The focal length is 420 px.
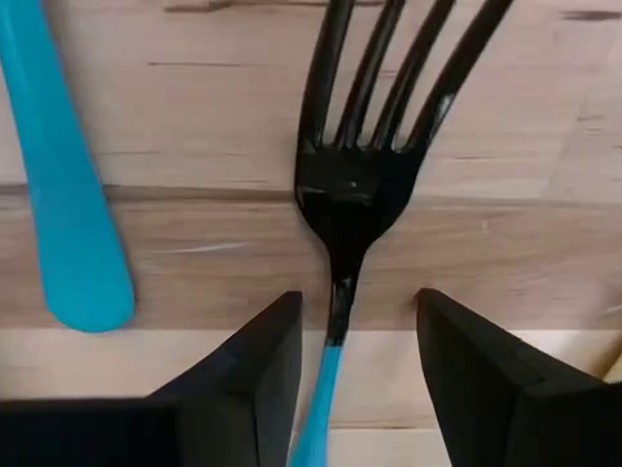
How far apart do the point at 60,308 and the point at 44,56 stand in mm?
58

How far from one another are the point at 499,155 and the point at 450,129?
14mm

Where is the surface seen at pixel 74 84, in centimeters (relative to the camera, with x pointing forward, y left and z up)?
(7.6, 4.3, 2.7)

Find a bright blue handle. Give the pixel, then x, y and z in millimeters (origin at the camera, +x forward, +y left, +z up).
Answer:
(49, 169), at (81, 51, 12)

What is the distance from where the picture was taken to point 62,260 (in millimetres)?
93

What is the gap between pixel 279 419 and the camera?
7.4cm

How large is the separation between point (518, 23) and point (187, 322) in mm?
104

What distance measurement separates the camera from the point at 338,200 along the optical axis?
3.55 inches

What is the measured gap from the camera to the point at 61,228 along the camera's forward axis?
0.088m

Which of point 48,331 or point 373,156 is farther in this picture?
point 48,331

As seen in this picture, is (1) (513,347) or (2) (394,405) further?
(2) (394,405)

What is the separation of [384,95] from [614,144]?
5.4cm

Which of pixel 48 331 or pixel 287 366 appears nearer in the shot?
pixel 287 366

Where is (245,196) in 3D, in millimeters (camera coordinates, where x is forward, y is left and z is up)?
(93, 15, 8)

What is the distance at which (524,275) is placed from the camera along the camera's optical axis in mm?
113

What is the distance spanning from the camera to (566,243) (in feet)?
0.351

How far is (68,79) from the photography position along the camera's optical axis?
0.075 meters

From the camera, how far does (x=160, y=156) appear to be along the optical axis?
0.086 meters
